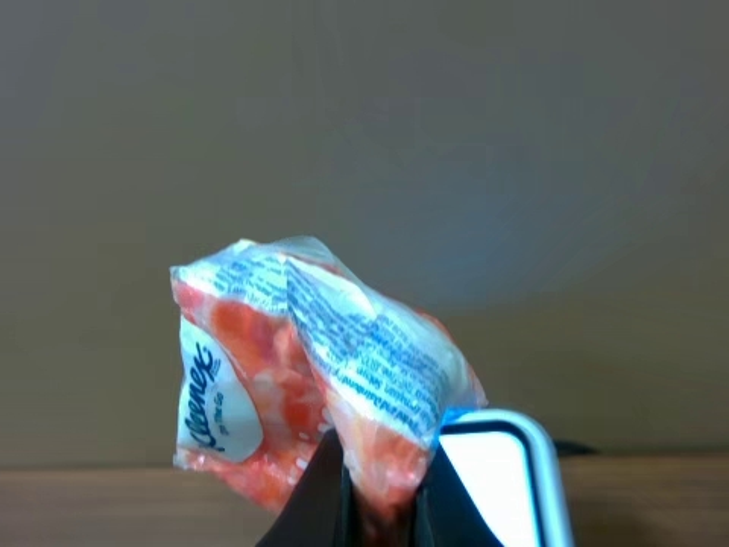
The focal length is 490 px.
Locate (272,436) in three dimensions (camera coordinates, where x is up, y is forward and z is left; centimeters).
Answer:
(-3.3, 10.1, 1.9)

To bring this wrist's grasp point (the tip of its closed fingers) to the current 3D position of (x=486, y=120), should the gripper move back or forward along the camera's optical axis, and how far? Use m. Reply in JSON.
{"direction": "forward", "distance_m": 0.124}

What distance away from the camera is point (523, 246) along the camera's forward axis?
246 millimetres

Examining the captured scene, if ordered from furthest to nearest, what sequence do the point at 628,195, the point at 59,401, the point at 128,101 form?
the point at 59,401 > the point at 128,101 > the point at 628,195

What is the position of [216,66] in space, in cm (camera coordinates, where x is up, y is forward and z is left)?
(9.6, 22.9, 6.8)

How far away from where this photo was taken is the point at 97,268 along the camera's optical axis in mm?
304

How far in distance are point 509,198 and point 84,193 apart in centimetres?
23.0

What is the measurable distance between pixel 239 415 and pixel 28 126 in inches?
9.68

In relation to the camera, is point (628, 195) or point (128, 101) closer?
point (628, 195)

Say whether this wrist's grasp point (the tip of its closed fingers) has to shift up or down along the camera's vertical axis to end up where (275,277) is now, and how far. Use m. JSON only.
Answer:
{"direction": "up", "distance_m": 0.034}

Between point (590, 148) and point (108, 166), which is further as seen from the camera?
point (108, 166)

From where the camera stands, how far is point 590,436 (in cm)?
30.4

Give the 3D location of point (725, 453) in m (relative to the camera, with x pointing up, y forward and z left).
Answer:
(-0.110, 0.288, -0.220)

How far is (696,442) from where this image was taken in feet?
0.955

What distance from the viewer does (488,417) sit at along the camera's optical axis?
24.6cm

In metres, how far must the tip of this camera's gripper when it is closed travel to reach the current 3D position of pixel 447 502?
0.032

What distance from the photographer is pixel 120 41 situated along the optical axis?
23.1 cm

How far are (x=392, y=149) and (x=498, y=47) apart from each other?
0.208ft

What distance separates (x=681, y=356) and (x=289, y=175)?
0.232 metres

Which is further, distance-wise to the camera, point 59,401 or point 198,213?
point 59,401

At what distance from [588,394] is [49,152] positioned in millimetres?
331

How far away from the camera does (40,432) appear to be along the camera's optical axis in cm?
40.1

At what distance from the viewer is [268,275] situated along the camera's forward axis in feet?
0.300

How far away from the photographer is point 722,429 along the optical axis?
282 millimetres

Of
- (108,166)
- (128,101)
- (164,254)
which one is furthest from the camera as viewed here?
(164,254)

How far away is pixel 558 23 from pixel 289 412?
7.31 inches

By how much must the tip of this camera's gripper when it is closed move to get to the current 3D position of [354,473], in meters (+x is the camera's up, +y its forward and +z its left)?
(0.005, -0.021, 0.005)
